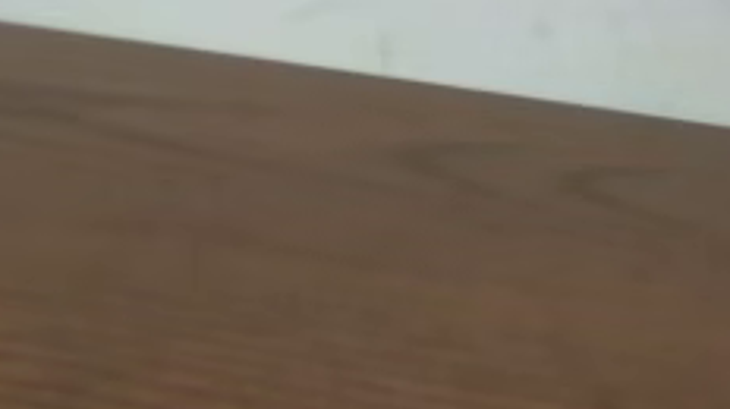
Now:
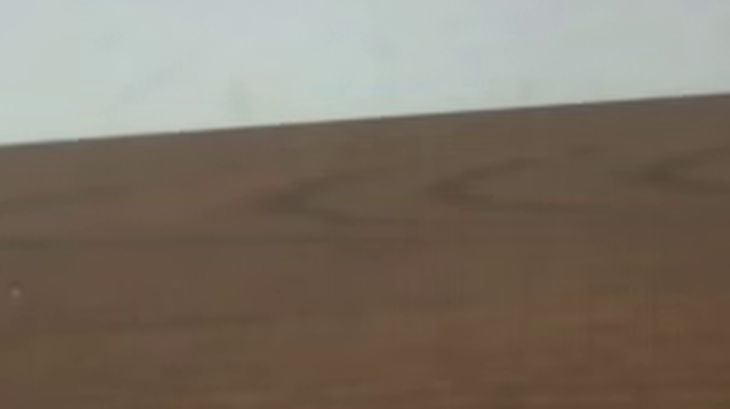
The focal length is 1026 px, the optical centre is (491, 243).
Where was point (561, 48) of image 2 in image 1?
[714, 67]
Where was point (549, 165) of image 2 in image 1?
[679, 180]
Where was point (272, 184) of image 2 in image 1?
[405, 138]
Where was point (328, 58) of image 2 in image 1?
[484, 27]
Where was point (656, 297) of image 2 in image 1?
out of view
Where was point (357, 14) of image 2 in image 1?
out of view
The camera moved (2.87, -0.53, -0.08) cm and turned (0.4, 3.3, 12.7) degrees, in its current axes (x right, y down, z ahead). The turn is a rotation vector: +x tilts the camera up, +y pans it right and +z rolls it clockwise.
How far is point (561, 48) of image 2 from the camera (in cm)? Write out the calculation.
Match in image 1: (714, 67)
Lens distortion: small
Corrected for the turn = (714, 67) rotated by (-0.4, -3.3, -12.7) degrees = (610, 38)
Disparity in x = 610 − 561 = 49 px
Pixels from centre = 610 − 491 = 119 px
Depth = (focal length × move right − pixels from centre × move ahead) ÷ disparity = (1026 × 2.87 − 119 × (-0.08)) ÷ 49 = (2944.62 − (-9.52)) ÷ 49 = 2954.14 ÷ 49 = 60.3 cm
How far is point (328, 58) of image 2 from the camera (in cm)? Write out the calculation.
Match in image 1: (484, 27)
Lens distortion: small
Corrected for the turn = (484, 27) rotated by (-0.4, -3.3, -12.7) degrees = (379, 47)
Disparity in x = 379 − 328 = 51 px
Pixels from centre = 379 − 491 = -112 px
Depth = (focal length × move right − pixels from centre × move ahead) ÷ disparity = (1026 × 2.87 − (-112) × (-0.08)) ÷ 51 = (2944.62 − 8.96) ÷ 51 = 2935.66 ÷ 51 = 57.6 cm
